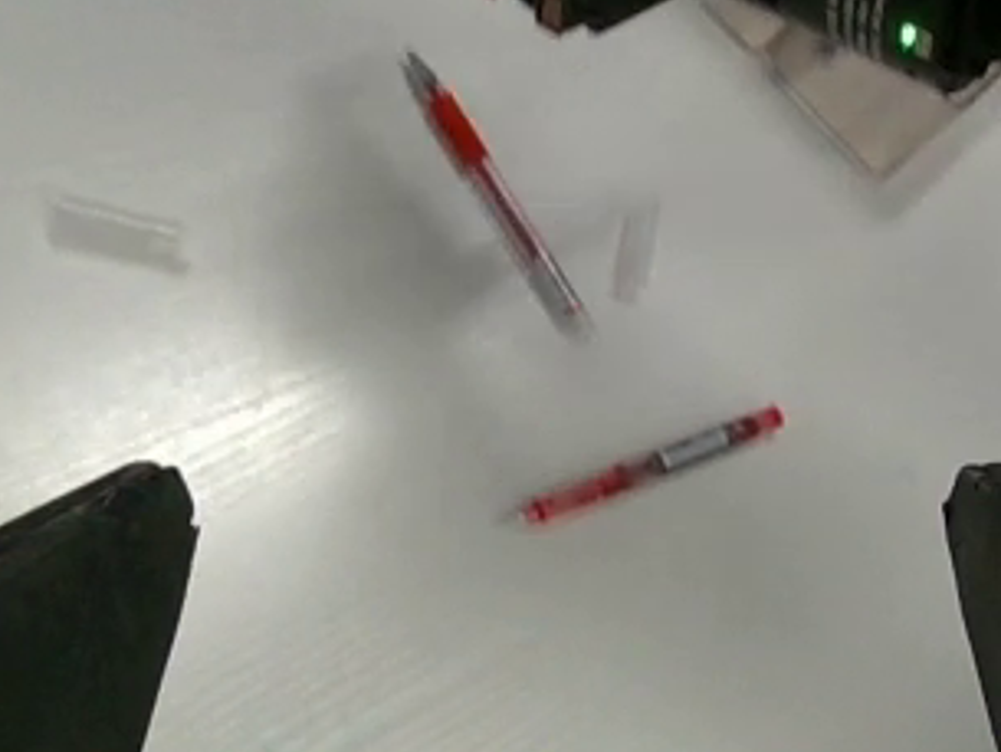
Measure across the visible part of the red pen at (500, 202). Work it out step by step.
Real size ≈ 12.7 cm
Edge pixels: (408, 58), (582, 332)
Size in the image = √((582 − 408)² + (332 − 58)²) = 325 px
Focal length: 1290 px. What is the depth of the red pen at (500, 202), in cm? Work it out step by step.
Distance = focal length × real size ÷ size in the image = 1290 × 12.7 ÷ 325 = 50.4 cm
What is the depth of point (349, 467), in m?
0.423
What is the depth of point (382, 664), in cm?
40.1
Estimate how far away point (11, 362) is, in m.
0.393
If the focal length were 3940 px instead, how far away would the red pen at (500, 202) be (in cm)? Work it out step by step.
Distance = focal length × real size ÷ size in the image = 3940 × 12.7 ÷ 325 = 154.0 cm
